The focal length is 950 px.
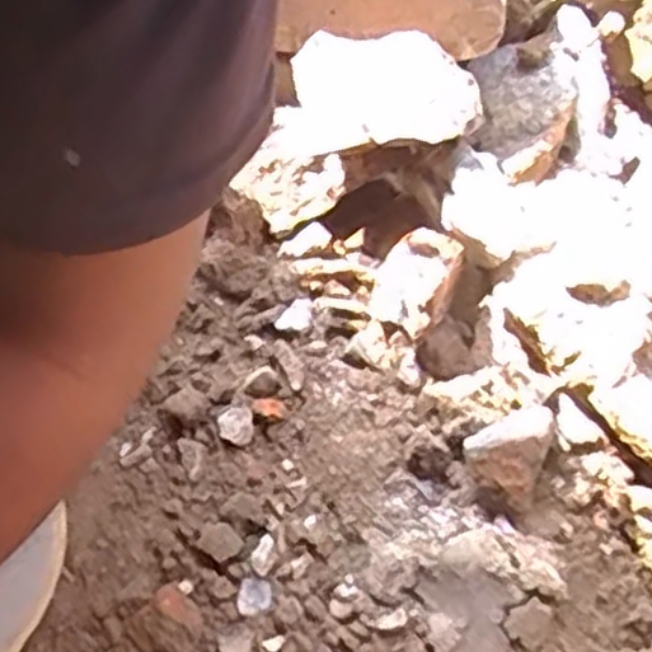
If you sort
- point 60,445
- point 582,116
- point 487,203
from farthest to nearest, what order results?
point 582,116 → point 487,203 → point 60,445

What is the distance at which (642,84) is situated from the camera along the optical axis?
593mm

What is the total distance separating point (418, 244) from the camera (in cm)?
47.9

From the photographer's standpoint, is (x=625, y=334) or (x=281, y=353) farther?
(x=281, y=353)

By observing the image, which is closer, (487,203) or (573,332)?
(573,332)

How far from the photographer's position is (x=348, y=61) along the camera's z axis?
48.3cm

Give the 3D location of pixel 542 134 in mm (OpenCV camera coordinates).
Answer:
(133, -118, 566)

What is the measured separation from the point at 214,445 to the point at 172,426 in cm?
2.6

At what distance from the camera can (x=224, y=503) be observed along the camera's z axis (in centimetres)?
49.6

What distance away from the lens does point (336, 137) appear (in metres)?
0.499

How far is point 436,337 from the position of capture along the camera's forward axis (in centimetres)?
49.9

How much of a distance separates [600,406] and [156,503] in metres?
0.229

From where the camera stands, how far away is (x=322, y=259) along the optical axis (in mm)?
523

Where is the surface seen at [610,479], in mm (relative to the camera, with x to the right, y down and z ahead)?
(137, 72, 465)

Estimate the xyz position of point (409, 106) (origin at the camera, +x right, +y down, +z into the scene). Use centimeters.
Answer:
(4.4, -11.5, 48.1)

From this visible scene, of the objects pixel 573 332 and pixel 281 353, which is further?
pixel 281 353

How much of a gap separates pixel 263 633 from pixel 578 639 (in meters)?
0.147

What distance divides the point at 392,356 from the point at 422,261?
2.19 inches

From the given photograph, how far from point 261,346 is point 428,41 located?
0.621 ft

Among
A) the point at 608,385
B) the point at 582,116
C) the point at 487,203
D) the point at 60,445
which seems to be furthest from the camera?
the point at 582,116

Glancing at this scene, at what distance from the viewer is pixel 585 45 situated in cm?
60.6

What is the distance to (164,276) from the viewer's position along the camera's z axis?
11.60 inches

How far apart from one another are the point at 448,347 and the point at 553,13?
0.280 meters
